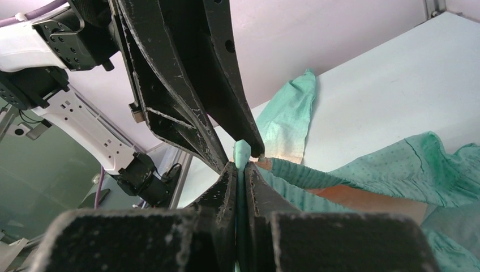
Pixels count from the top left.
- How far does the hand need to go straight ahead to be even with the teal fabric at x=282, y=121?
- About 304 millimeters
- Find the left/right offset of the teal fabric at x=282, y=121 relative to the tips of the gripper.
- Right by 95 millimeters
